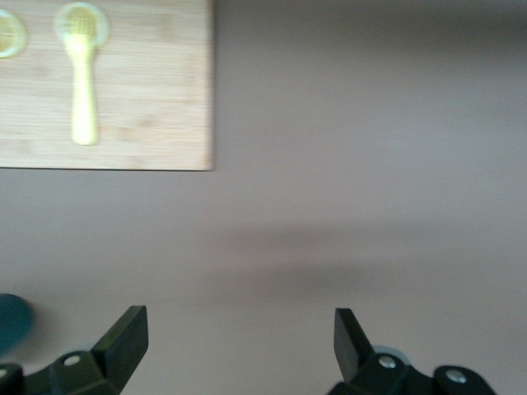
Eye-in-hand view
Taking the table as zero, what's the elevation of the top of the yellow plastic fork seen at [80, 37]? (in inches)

It reaches 0.8 inches.

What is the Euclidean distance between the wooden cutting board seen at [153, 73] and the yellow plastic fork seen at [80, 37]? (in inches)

It's about 3.9 inches.

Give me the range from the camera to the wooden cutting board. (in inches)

I'd estimate 16.9 inches.

